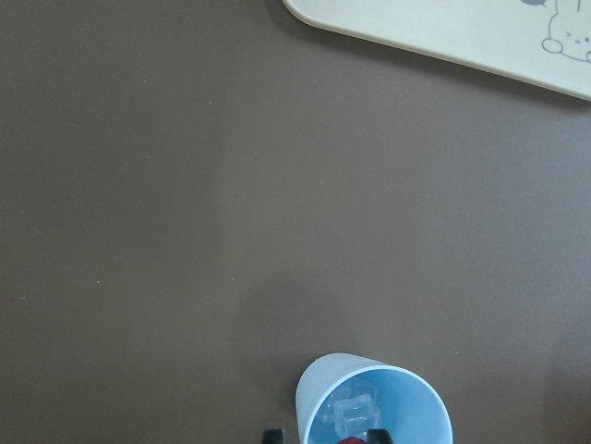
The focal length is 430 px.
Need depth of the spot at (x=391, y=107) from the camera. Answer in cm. 31.5 centimetres
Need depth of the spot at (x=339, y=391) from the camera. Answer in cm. 27.8 centimetres
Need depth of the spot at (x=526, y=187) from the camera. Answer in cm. 32.9 centimetres
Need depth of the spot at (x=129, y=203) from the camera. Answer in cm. 27.7 centimetres
